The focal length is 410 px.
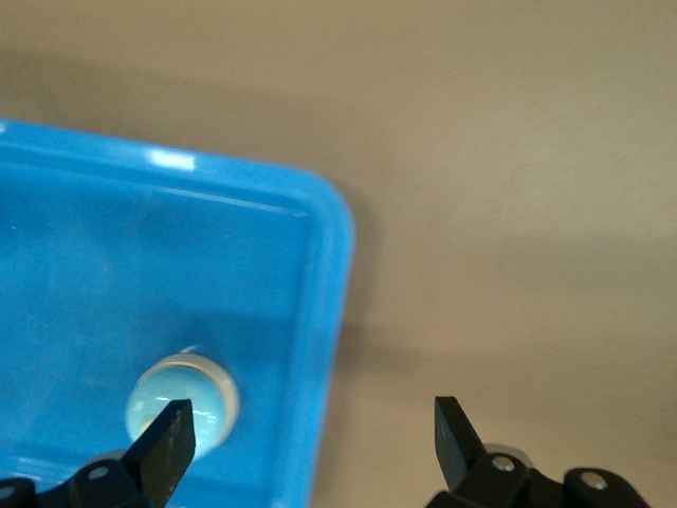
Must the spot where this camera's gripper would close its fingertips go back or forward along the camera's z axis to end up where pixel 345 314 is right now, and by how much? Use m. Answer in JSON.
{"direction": "forward", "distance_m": 0.092}

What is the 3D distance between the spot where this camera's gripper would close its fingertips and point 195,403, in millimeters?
104

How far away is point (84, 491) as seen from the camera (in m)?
0.096

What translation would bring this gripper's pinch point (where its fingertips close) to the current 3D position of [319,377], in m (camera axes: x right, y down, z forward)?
(-0.001, 0.008, 0.065)

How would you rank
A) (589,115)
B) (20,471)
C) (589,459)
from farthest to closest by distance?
1. (20,471)
2. (589,459)
3. (589,115)

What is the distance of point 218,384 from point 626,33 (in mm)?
308

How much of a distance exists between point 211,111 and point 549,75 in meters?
0.196

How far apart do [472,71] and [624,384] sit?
211 millimetres

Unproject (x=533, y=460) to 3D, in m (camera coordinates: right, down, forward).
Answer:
(0.124, 0.132, 0.262)

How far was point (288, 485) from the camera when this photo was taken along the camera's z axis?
0.240 m

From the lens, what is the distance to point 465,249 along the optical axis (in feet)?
0.804

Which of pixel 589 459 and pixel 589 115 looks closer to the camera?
pixel 589 115

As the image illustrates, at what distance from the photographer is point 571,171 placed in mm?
235

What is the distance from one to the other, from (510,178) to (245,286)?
17.1 centimetres

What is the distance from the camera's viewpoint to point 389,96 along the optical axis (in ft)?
0.772

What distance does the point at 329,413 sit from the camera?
10.46 inches

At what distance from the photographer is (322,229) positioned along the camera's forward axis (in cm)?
21.8

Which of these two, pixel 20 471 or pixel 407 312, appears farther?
pixel 20 471

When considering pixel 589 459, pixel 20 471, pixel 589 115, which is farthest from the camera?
pixel 20 471

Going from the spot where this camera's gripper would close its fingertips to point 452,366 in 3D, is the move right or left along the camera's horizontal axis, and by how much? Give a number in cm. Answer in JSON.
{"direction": "right", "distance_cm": 8.0}

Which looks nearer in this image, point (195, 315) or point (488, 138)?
point (488, 138)

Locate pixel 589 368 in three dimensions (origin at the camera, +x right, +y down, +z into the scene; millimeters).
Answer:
(154, 70, 251)

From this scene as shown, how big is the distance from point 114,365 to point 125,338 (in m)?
0.021

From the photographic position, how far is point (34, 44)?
0.799ft

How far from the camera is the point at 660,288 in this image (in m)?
0.242

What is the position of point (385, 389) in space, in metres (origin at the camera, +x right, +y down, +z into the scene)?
(0.028, 0.086, 0.261)

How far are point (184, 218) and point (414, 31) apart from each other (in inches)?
6.82
